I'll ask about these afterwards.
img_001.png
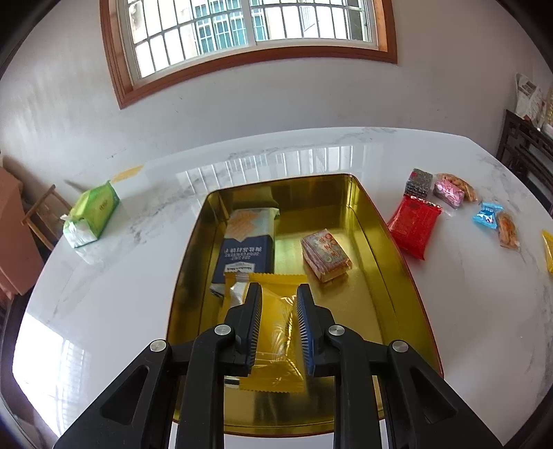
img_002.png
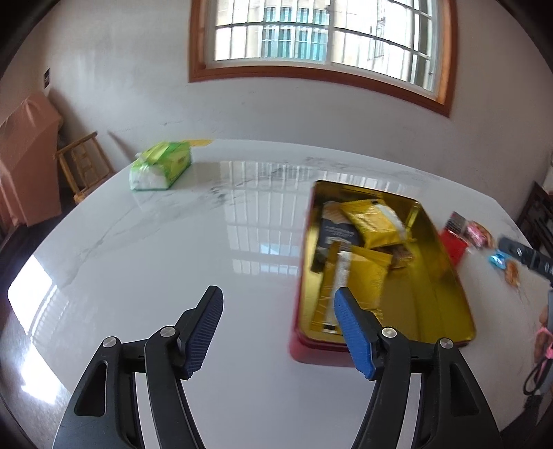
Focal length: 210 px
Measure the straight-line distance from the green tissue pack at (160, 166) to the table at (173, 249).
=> 19.3 centimeters
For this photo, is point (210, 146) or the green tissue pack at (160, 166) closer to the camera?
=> The green tissue pack at (160, 166)
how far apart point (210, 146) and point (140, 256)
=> 43.2 centimeters
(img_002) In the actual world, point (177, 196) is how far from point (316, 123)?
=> 93.3 centimeters
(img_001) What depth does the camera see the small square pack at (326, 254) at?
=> 18.9 centimeters
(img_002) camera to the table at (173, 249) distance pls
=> 25.2 centimeters
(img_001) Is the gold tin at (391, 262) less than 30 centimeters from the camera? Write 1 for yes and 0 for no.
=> 1
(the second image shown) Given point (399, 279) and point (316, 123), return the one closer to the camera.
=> Point (399, 279)
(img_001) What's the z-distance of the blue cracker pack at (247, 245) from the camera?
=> 21.3 centimeters
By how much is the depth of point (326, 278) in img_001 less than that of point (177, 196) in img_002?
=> 16.2 centimeters
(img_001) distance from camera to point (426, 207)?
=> 23.0 centimeters
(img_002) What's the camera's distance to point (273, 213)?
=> 31.9 centimeters
